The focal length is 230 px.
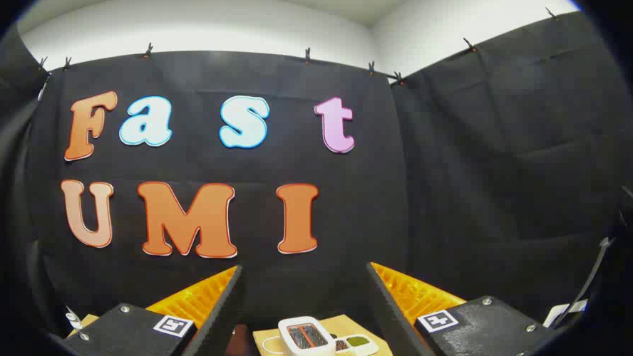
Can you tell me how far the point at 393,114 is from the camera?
3.709 ft

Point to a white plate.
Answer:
(357,346)

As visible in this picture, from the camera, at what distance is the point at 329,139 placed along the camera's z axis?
0.962 m

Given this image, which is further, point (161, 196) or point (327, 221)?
point (327, 221)

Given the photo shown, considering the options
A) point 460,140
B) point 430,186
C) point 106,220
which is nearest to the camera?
point 106,220

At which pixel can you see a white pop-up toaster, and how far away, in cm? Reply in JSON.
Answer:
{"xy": [307, 342], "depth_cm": 45.5}

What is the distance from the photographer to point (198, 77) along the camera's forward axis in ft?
2.616

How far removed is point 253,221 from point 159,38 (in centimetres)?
171.8

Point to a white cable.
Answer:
(271, 345)

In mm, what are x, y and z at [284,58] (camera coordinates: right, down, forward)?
(-148, -665, 982)

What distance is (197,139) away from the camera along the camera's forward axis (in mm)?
751

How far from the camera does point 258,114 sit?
86.2 cm

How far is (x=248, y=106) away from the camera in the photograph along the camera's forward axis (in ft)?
2.803

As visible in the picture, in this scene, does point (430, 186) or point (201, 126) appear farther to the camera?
point (430, 186)

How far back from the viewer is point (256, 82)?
89.5cm

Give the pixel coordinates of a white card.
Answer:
(579, 305)

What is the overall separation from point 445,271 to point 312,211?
0.666 meters

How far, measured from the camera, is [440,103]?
94.3cm

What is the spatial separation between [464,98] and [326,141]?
67.9cm

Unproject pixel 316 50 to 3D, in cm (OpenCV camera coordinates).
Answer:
(2.1, -120.3, 166.4)

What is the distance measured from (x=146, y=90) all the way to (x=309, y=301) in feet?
3.876
